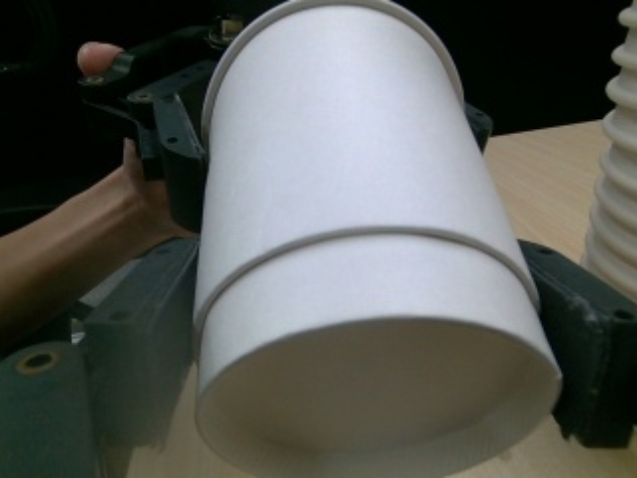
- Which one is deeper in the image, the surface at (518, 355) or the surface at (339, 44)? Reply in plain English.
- The surface at (339, 44) is farther.
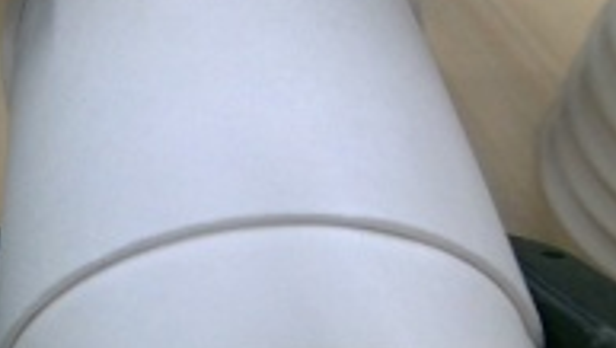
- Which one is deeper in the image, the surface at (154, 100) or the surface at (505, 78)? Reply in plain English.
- The surface at (505, 78) is farther.
